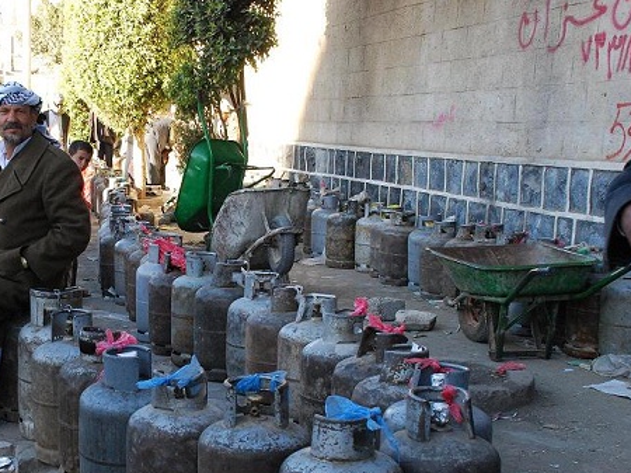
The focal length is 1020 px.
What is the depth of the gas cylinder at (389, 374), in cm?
398.2
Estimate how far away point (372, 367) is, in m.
4.254
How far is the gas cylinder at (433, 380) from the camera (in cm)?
365.0
